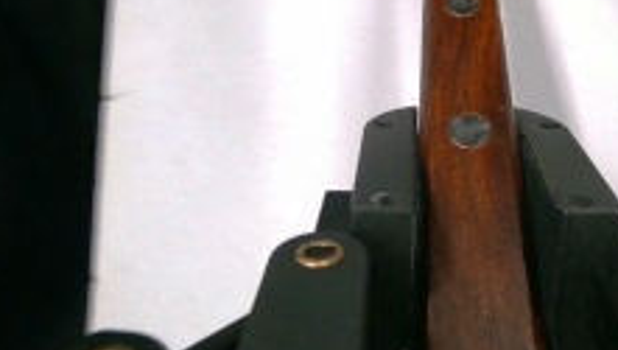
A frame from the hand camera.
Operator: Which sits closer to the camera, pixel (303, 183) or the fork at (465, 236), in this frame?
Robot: The fork at (465, 236).
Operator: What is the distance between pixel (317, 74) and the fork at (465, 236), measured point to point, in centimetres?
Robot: About 9.6 centimetres apart.
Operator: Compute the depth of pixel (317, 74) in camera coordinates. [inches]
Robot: Pixel (317, 74) sits about 6.6 inches away.
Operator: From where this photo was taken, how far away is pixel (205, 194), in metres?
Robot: Close to 0.164 metres.
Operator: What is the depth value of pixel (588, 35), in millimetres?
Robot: Somewhere near 153 millimetres.
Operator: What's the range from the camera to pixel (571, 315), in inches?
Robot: 2.9 inches, roughly.
